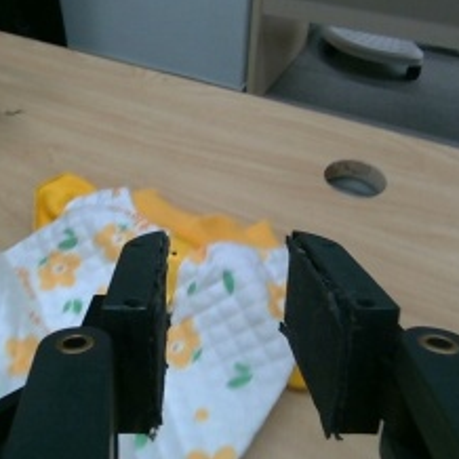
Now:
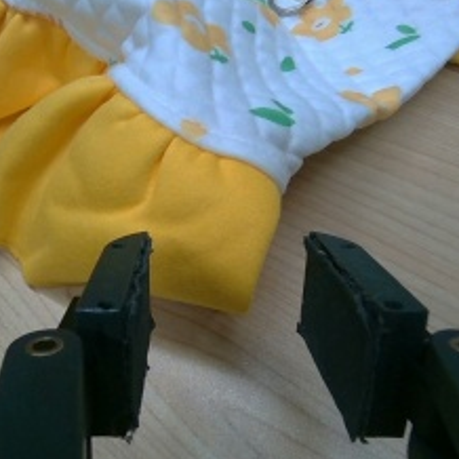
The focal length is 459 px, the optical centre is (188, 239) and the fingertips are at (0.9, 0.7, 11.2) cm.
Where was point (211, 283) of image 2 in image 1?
out of view
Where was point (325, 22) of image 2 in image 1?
[180, 344]
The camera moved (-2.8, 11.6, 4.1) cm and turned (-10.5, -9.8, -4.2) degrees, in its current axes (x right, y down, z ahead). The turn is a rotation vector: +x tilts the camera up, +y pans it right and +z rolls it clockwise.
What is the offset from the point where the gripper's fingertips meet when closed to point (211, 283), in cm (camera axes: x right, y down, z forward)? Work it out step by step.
In image 1: out of view, so can't triangulate
Depth by eye ≈ 13.3 cm
Right of the camera = (x − centre x) × depth / focal length = (211 − 188) × 13.3 / 459 = 0.7 cm
Down from the camera = (y − centre y) × depth / focal length = (283 − 239) × 13.3 / 459 = 1.3 cm
From the fingertips = (right, down, depth) − fingertips = (0.7, 1.3, 13.3) − (0.9, 0.7, 11.2) = (-0.2, 0.6, 2.1) cm
Would the fingertips close on that exact spot? no
